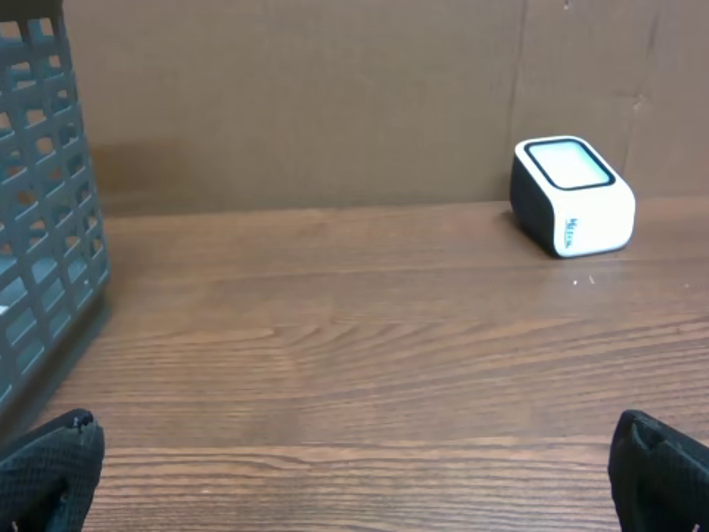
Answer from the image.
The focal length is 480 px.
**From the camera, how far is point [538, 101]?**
Approx. 56.3 cm

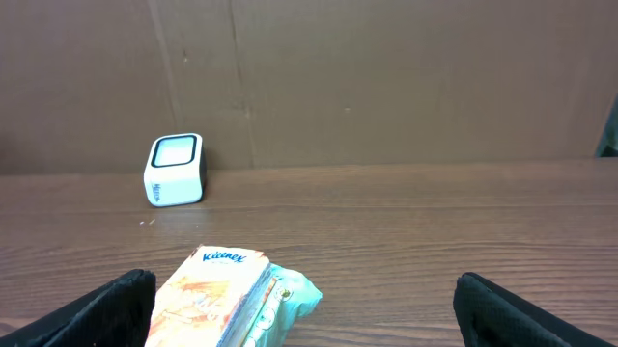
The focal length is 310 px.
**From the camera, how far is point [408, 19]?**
Approx. 51.3 cm

